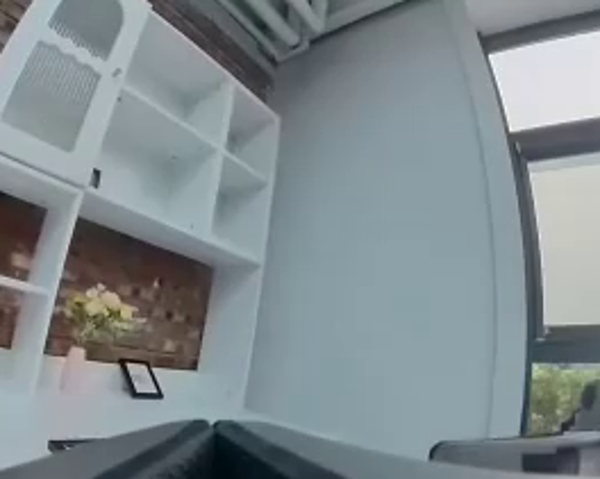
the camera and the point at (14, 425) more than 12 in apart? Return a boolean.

true

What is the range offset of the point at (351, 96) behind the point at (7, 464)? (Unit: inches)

by 54.1 in

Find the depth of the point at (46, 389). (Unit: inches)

Close to 25.7 in.

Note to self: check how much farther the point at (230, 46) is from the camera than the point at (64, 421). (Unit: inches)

47.6 in.

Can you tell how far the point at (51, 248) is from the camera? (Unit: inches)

It's roughly 25.9 in from the lens.

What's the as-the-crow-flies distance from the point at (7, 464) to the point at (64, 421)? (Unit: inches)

About 9.6 in, straight-line.

